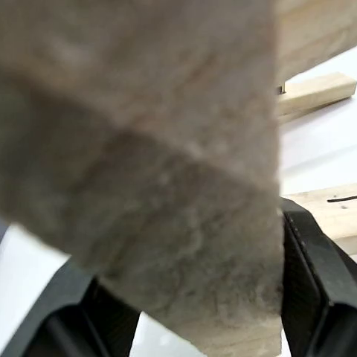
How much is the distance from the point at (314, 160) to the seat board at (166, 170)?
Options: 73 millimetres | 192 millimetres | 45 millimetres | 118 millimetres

192 millimetres

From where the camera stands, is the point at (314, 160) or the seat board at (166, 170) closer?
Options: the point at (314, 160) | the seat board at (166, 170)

the seat board at (166, 170)

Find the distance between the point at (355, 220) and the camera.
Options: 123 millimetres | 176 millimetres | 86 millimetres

123 millimetres

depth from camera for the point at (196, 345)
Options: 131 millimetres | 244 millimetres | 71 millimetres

71 millimetres

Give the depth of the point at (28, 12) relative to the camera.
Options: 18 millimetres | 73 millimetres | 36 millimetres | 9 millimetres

36 millimetres

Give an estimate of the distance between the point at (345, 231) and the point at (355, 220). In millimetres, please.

11 millimetres

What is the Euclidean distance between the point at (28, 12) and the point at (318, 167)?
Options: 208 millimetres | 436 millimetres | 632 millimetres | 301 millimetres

208 millimetres

